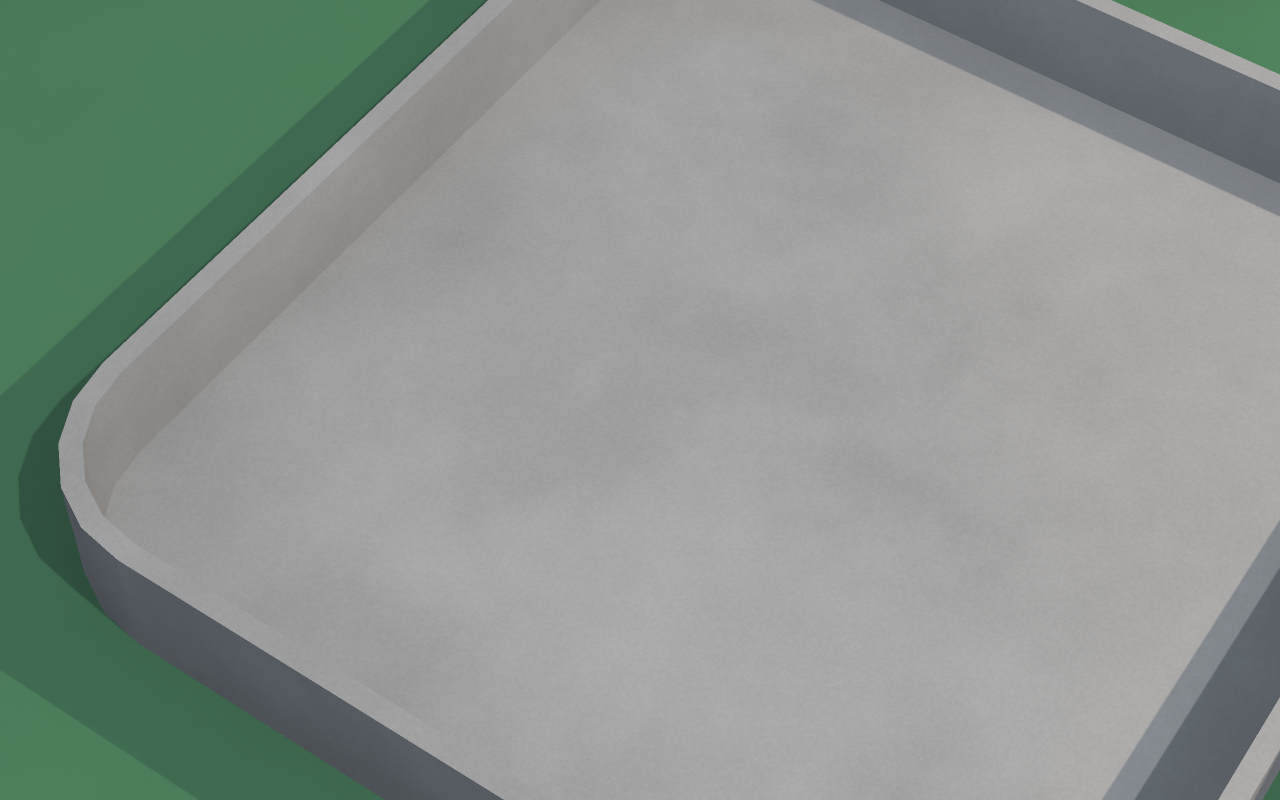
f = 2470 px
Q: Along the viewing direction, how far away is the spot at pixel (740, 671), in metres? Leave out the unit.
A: 0.491
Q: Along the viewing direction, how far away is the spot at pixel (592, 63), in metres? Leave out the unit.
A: 0.598
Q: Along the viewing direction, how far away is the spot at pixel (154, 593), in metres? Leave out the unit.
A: 0.473
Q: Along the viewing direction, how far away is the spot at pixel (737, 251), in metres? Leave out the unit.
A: 0.561
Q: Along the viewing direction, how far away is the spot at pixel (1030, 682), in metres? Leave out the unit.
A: 0.491
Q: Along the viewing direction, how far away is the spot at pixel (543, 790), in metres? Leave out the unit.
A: 0.473
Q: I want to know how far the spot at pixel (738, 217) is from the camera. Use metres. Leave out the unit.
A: 0.567
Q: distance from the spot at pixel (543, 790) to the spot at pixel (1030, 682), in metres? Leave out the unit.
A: 0.100
